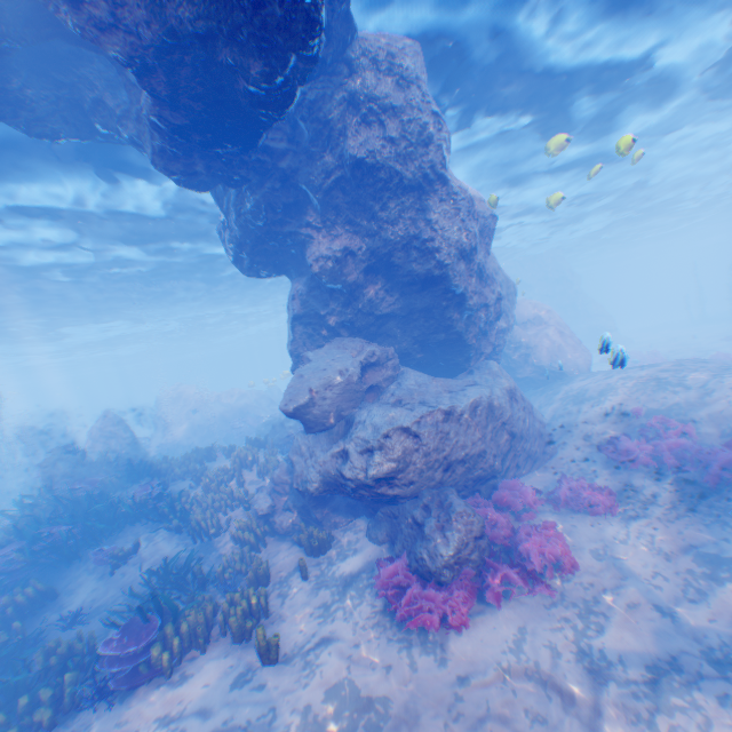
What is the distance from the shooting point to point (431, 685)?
18.4ft

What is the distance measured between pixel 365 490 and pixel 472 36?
1229 centimetres

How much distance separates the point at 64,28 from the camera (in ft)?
20.7

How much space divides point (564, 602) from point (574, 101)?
55.1 feet

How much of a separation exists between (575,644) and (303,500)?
6.85 metres

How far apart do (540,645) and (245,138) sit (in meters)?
11.2

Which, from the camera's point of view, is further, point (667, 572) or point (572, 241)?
point (572, 241)

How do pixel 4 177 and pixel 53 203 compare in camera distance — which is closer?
pixel 4 177

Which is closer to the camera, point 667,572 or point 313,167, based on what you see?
point 667,572

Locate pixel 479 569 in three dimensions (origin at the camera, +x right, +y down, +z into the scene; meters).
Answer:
(2.35, 4.20, 7.57)

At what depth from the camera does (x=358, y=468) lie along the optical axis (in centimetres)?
848

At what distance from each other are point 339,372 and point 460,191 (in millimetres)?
6008

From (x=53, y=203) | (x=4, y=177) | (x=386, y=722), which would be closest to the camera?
(x=386, y=722)

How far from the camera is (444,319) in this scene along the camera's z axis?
444 inches

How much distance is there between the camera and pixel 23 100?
768 centimetres

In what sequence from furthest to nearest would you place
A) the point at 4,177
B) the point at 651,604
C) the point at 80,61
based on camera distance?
the point at 4,177
the point at 80,61
the point at 651,604

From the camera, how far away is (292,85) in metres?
6.21

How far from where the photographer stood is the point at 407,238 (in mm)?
10047

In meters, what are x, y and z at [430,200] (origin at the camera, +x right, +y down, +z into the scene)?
(1.75, -4.47, 9.89)

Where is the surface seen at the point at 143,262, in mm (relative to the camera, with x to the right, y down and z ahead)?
(-13001, -6050, 21391)

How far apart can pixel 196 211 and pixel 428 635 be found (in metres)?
17.7

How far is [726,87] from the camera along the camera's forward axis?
1535cm

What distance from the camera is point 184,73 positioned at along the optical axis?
6.08 meters
